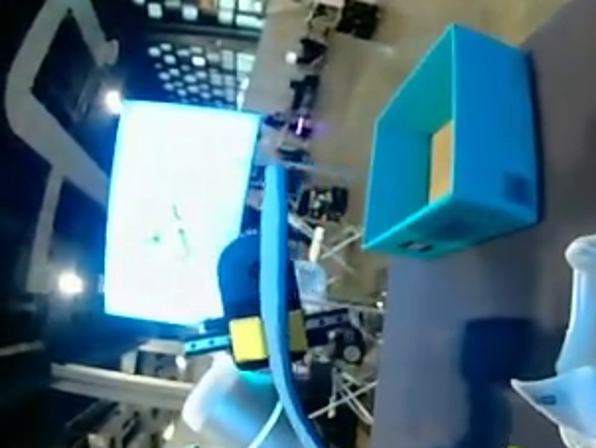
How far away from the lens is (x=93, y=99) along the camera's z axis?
598.2cm

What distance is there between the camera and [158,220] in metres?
1.831

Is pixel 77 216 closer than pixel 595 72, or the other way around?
pixel 595 72

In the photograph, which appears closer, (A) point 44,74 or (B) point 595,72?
(B) point 595,72

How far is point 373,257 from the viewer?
12.249ft

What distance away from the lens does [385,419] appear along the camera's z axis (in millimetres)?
889

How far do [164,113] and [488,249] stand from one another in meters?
1.543

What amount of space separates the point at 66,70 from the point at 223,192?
511.6cm

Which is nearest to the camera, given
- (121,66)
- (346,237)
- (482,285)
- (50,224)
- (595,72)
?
(595,72)

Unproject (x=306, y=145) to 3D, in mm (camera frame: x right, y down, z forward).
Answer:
(122, -1278, 6645)

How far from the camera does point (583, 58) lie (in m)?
0.437

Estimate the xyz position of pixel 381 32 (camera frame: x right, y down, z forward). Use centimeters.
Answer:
(96.7, -248.4, 484.9)

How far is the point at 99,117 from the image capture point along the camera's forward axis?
618.1 cm

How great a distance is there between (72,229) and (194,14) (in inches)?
153.34

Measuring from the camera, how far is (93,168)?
6.187 metres

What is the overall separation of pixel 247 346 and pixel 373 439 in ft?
2.837

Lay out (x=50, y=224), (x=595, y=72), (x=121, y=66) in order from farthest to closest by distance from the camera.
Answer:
(x=121, y=66)
(x=50, y=224)
(x=595, y=72)

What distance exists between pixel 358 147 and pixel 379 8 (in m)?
2.142

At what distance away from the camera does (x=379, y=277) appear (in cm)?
349.8

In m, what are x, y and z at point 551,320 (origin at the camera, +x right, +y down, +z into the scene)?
(0.308, 0.109, 0.429)

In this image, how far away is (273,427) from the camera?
43.0 centimetres

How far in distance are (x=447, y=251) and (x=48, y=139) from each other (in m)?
6.039

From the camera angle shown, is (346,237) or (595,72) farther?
(346,237)
